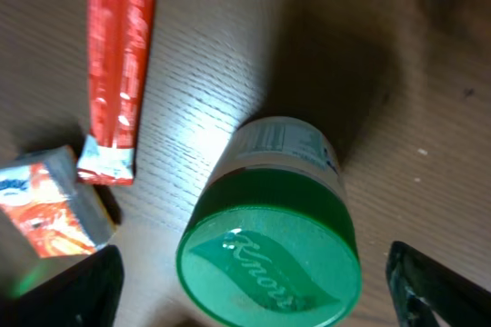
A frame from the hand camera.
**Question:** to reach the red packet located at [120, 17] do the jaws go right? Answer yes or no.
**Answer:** no

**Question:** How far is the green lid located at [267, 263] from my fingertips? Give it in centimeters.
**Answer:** approximately 0.8 centimeters

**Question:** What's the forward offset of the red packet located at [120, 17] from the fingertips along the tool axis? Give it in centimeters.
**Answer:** approximately 8.5 centimeters

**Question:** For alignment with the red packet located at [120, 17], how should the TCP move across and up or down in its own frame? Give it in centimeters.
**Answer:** 6.3 centimeters left, 7.6 centimeters up

